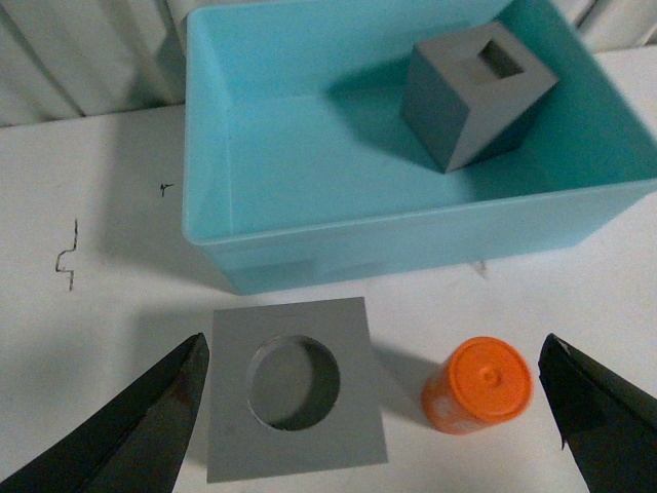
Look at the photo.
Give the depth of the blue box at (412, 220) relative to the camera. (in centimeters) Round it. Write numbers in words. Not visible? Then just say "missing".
twenty-five centimetres
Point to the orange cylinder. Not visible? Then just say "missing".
(478, 385)
